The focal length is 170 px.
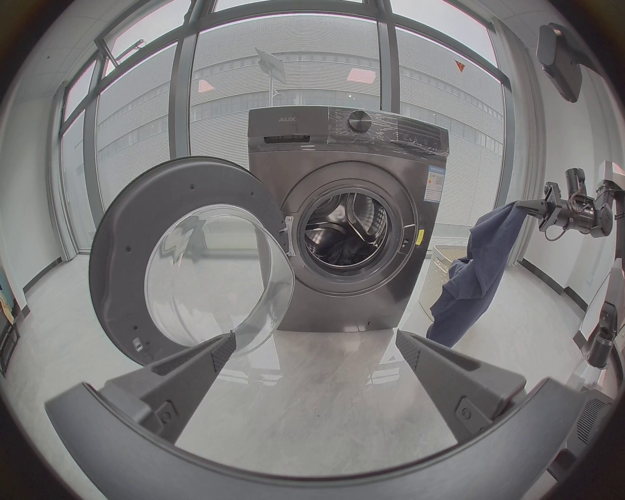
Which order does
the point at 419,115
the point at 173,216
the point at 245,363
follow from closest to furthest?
the point at 173,216, the point at 245,363, the point at 419,115

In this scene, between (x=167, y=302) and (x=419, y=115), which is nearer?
(x=167, y=302)

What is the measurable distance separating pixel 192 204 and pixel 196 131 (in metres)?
1.278

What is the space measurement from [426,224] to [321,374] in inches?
25.57

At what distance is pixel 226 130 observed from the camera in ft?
3.187

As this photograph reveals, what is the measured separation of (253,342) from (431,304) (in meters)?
0.873

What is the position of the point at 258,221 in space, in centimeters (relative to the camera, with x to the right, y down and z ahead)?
(-11.8, -6.0, 35.8)

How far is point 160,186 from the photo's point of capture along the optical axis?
17.4cm

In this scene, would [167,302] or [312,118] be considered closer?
[167,302]

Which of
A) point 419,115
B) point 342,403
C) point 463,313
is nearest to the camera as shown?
point 463,313

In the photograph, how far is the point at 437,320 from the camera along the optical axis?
0.394 metres

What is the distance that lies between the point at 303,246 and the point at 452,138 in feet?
5.132

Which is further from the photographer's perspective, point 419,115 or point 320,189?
point 419,115

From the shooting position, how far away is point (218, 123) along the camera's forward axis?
0.942 meters

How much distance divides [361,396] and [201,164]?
2.527 ft

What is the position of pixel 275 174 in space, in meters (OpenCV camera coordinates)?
(-0.100, -0.203, 0.431)

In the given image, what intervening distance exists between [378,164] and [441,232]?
4.651 ft

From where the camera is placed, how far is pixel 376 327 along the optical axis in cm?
70.1

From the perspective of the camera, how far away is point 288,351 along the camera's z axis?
2.078 feet

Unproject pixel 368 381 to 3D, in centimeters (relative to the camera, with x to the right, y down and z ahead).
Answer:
(20.5, 48.9, 50.7)

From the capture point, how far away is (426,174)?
0.416 meters

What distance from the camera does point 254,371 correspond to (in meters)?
0.540

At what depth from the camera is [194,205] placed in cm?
22.9
